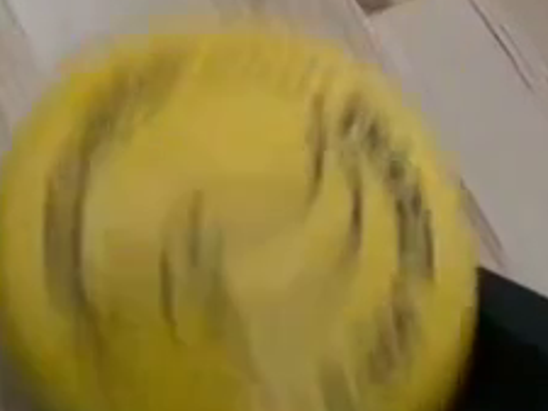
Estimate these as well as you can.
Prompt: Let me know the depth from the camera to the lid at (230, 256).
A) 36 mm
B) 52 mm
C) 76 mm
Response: C

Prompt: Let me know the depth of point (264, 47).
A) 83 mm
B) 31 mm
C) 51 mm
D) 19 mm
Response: A

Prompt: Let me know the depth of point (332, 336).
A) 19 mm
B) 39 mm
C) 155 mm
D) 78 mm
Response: D

